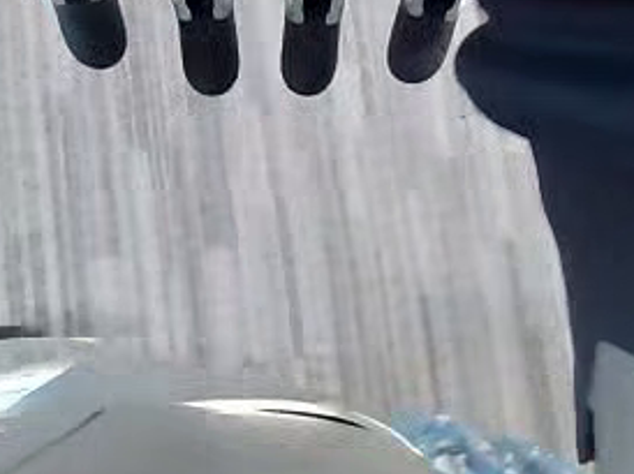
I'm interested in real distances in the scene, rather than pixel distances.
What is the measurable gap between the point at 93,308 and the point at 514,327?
416 mm

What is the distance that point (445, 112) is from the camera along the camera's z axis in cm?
71.9

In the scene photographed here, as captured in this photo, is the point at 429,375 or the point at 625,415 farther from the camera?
the point at 429,375

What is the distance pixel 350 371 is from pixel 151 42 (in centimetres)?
34.1

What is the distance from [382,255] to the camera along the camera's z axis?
0.67m

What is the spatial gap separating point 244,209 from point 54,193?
6.14 inches

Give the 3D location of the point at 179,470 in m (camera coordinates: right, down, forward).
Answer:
(-0.023, 0.039, 0.122)

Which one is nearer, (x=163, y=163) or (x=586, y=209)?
(x=586, y=209)

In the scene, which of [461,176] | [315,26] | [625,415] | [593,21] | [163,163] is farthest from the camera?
[461,176]

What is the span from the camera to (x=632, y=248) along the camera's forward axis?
0.06 meters

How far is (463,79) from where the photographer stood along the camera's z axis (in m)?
0.07

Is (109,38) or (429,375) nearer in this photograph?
(109,38)

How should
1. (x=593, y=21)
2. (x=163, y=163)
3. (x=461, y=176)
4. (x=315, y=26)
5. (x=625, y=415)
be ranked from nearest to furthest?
(x=593, y=21) → (x=625, y=415) → (x=315, y=26) → (x=163, y=163) → (x=461, y=176)

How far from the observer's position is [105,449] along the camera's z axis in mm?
130

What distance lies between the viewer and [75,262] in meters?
0.56

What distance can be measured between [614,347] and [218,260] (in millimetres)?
544

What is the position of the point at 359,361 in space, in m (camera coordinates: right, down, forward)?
(0.039, 0.113, 0.650)

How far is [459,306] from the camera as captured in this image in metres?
0.70

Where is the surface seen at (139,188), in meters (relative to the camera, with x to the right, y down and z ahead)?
(-0.147, -0.041, 0.583)

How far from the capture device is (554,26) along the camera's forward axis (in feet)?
0.19

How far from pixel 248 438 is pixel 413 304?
1.832 ft

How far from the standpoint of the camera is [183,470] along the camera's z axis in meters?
0.12

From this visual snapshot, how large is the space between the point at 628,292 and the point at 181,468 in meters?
0.08
